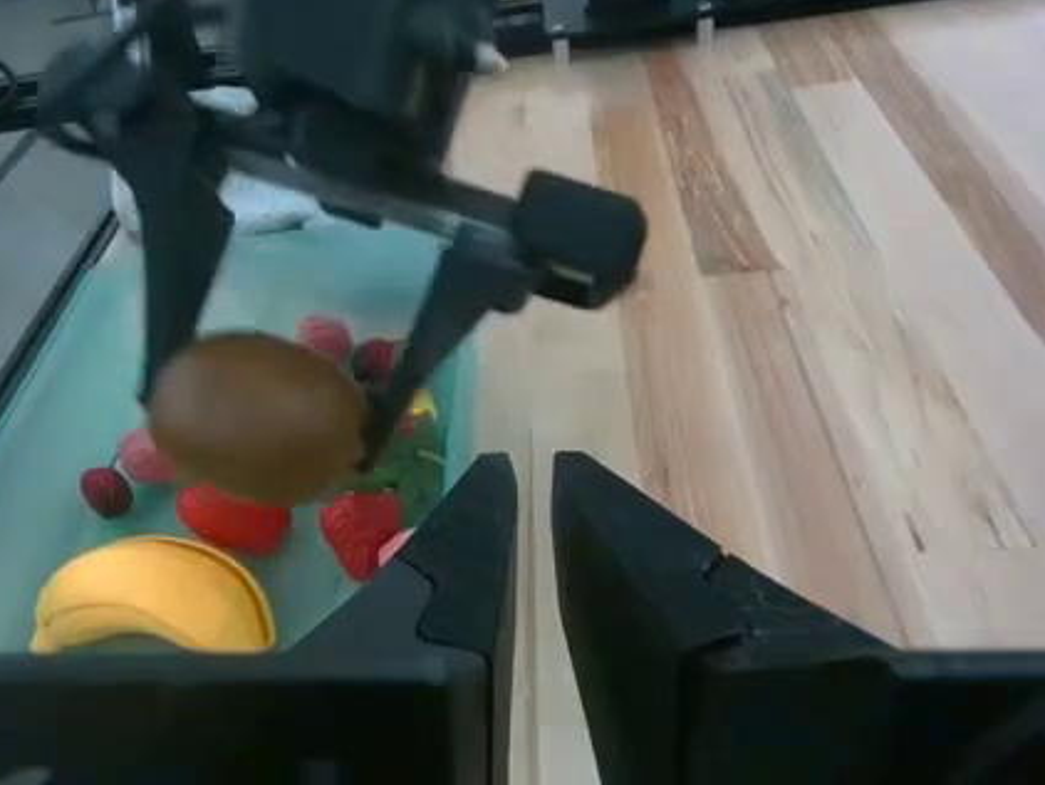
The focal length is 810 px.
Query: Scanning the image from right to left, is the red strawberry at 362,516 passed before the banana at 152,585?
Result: yes
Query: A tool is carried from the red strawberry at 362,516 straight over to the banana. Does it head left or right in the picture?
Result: left
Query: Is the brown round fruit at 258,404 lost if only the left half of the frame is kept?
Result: no
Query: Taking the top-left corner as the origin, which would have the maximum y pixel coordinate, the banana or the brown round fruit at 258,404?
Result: the banana
